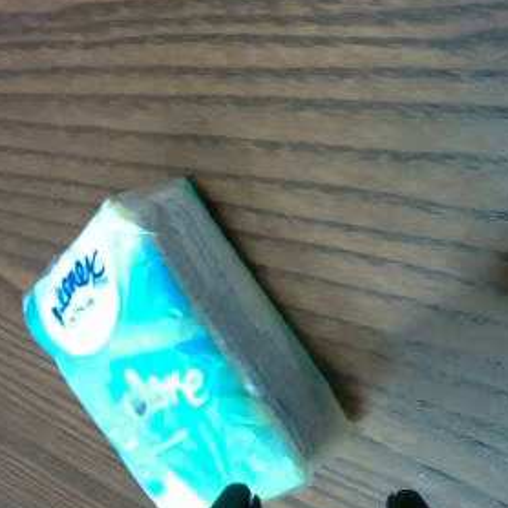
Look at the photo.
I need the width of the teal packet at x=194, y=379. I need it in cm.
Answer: 7.0 cm or so.
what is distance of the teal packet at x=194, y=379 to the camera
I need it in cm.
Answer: Close to 12.4 cm.
